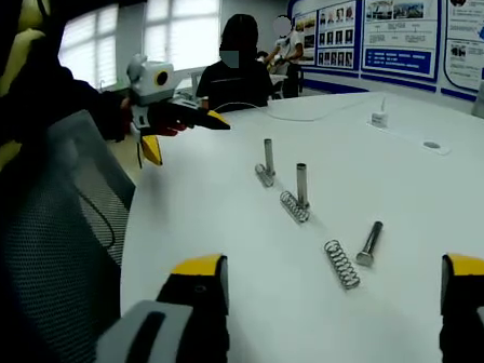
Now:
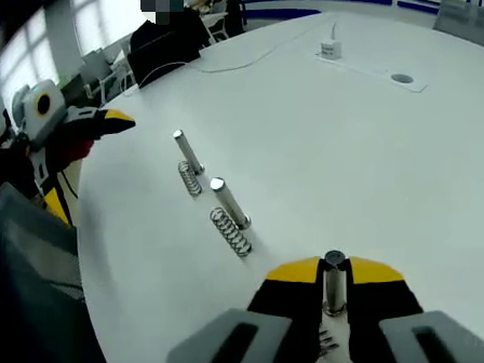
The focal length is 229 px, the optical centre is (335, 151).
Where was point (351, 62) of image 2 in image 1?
[395, 130]
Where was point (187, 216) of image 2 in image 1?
[258, 196]
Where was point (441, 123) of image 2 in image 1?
[457, 174]
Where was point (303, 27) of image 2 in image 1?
[356, 99]
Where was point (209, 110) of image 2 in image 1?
[279, 142]
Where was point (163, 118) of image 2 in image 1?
[238, 138]
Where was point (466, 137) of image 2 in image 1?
[475, 184]
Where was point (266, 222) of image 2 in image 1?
[322, 208]
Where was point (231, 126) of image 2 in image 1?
[299, 155]
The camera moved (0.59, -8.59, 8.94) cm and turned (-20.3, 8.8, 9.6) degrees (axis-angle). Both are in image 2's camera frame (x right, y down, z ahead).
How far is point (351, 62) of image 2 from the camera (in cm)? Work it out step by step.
In image 1: (395, 130)
Lens distortion: too large to triangulate
Estimated depth ~ 45.7 cm
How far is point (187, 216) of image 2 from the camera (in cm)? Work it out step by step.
In image 1: (258, 196)
Lens distortion: too large to triangulate
Estimated depth ~ 18.9 cm
